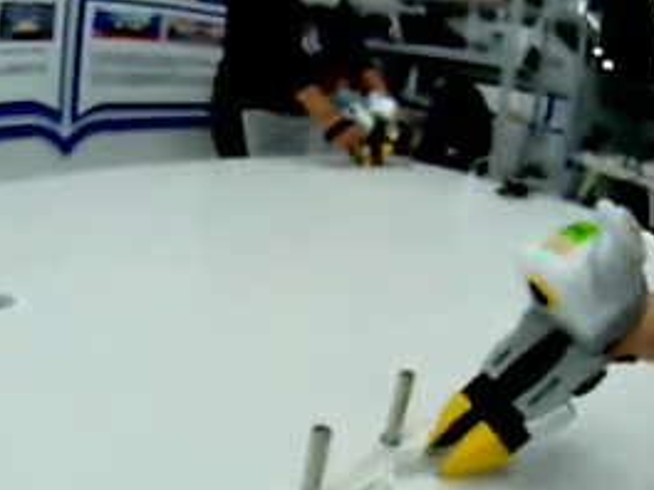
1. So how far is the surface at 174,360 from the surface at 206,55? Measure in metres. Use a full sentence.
The direct distance between the surface at 174,360 and the surface at 206,55 works out to 2.43 meters.
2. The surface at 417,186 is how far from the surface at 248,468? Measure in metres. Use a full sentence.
Taking depth into account, the surface at 248,468 and the surface at 417,186 are 1.15 meters apart.
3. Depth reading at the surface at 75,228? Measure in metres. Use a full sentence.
The camera's distance to the surface at 75,228 comes out to 0.72 meters.
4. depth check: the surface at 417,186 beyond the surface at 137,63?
no
